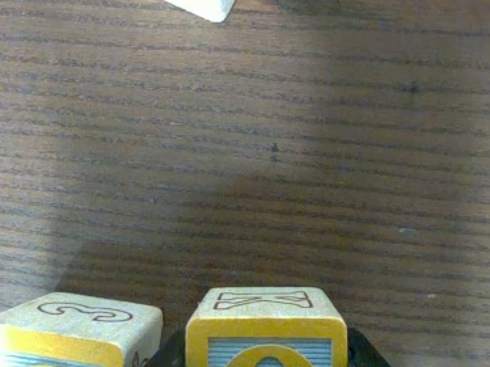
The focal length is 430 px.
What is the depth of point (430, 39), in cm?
10.7
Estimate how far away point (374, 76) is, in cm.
10.7
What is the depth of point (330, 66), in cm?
10.8
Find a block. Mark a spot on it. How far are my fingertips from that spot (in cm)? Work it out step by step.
Where the fingertips would meet: pixel (254, 357), depth ≈ 9.5 cm
Block: pixel (265, 332), depth ≈ 7.4 cm
Ahead = object depth - fingertip depth = 7.4 - 9.5 = -2.1 cm
Right of the fingertips ≈ 0.2 cm
Down from the fingertips ≈ -1.2 cm
Distance = sqrt(ahead^2 + right^2 + down^2) = sqrt((-2.1)^2 + 0.2^2 + (-1.2)^2) = 2.4 cm
